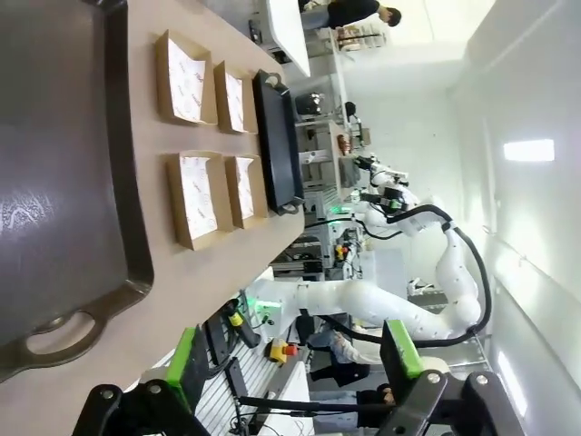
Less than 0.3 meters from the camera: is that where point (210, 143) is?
no
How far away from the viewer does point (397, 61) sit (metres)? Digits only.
3.89
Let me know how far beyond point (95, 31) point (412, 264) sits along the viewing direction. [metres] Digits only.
3.89
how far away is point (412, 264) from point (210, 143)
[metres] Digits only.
4.10
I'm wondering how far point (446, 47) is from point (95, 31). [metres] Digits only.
4.54
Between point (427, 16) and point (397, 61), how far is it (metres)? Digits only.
0.79
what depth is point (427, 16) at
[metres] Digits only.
3.50
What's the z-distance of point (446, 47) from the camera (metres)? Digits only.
3.60
